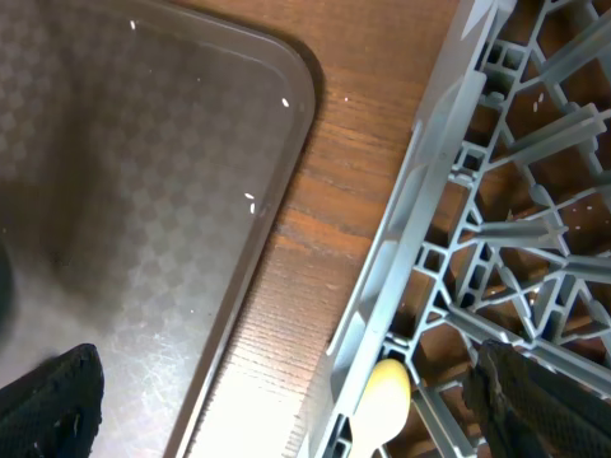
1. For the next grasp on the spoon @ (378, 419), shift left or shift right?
right
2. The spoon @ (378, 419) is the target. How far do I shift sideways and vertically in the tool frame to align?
right by 5.7 centimetres and down by 13.0 centimetres
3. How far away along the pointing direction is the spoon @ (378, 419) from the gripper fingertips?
10.0 centimetres
